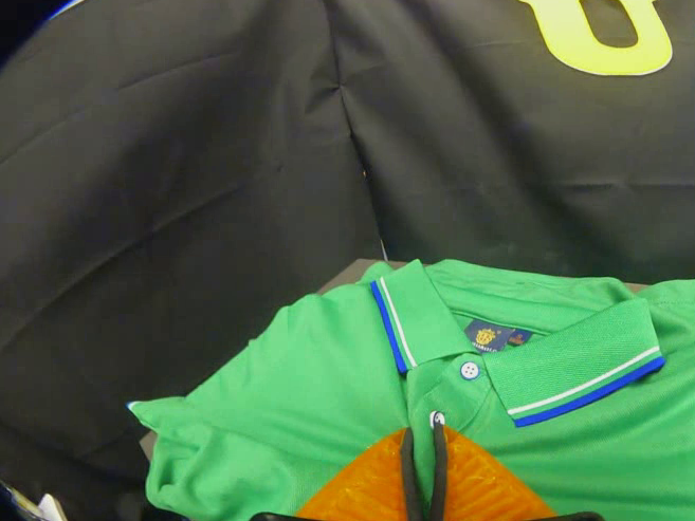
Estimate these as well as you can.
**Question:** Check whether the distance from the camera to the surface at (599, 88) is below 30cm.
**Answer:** No

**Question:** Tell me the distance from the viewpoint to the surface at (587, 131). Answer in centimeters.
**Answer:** Somewhere near 54.0cm.

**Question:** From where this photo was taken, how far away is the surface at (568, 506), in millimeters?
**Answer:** 79mm.

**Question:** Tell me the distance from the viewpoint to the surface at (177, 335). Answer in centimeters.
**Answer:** Looks like 65.0cm.

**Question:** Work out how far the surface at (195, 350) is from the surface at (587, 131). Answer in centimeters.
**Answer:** That's roughly 97.0cm.

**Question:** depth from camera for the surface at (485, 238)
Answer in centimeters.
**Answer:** 79.3cm or so.

